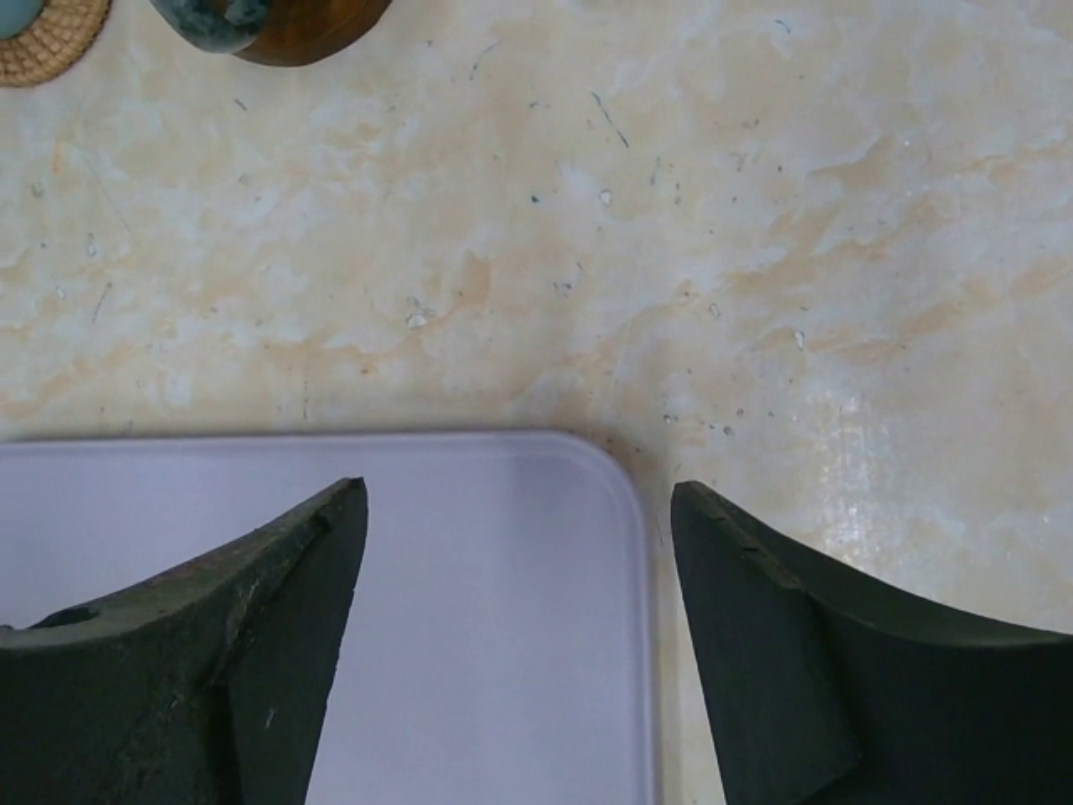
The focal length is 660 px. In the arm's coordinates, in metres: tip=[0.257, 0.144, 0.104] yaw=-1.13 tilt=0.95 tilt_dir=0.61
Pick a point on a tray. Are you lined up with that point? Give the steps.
Tray: pixel (493, 678)
Going straight down, the gripper lands at: (580, 479)
Offset right in the picture ≈ -0.033 m
Offset up in the picture ≈ -0.074 m
Picture right, in the arm's axes = (cos(yaw), sin(yaw)) = (cos(-1.13), sin(-1.13)) = (0.427, -0.904)
Picture up, in the arm's axes = (-sin(yaw), cos(yaw)) = (0.904, 0.427)
Move = offset right × picture right + offset up × picture up = -0.033 × (0.427, -0.904) + (-0.074) × (0.904, 0.427) = (-0.081, -0.002) m
Goal = tip + move = (0.257, 0.144) + (-0.081, -0.002) = (0.176, 0.142) m
Distance to move = √((-0.081)² + (-0.002)²) = 0.081 m
Lined up (within 0.02 m)? 0.081 ≥ 0.02, so no
